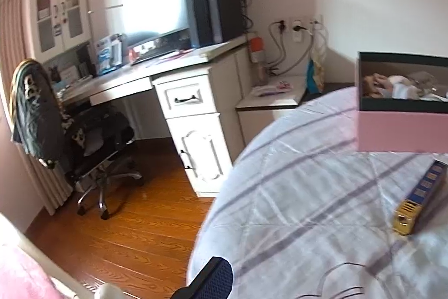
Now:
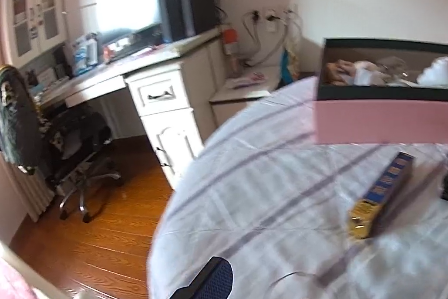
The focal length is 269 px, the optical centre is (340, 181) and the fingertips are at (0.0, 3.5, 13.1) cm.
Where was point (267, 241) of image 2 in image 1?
[318, 235]
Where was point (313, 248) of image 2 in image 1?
[362, 242]
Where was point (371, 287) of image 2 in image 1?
[414, 276]
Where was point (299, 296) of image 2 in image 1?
[351, 283]
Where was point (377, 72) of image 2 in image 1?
[412, 87]
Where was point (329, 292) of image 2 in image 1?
[378, 280]
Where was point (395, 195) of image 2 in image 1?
[432, 199]
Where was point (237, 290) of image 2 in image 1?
[292, 278]
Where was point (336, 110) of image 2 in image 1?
[376, 120]
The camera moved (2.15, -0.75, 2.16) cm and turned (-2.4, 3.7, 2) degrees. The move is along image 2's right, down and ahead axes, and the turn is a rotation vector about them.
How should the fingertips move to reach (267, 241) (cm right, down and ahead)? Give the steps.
In image 1: (318, 235)
Lens distortion: too large to triangulate
Depth by eye ≈ 16.8 cm
Right of the camera ≈ -4.8 cm
Down from the camera ≈ 3.9 cm
Offset = (right, down, depth) - fingertips = (-4.8, 3.9, 16.8) - (0.0, 3.5, 13.1) = (-4.8, 0.4, 3.7) cm
Between the fingers? no
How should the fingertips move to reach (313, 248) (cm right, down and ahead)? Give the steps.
In image 1: (362, 242)
Lens distortion: small
With the camera's turn undone = (362, 242) rotated by (2.4, -3.7, -2) degrees = (346, 230)
Shift in x = 346 - 313 = 33 px
Pixels from centre = 346 - 340 = 6 px
Depth = (focal length · move right - pixels from centre · move ahead) / shift = (269 · 2.15 - 6 · 2.16) / 33 = (578.35 - 12.96) / 33 = 565.39 / 33 = 17.1 cm
Right of the camera ≈ -1.8 cm
Down from the camera ≈ 4.4 cm
Offset = (right, down, depth) - fingertips = (-1.8, 4.4, 17.1) - (0.0, 3.5, 13.1) = (-1.8, 0.9, 4.0) cm
Between the fingers? no
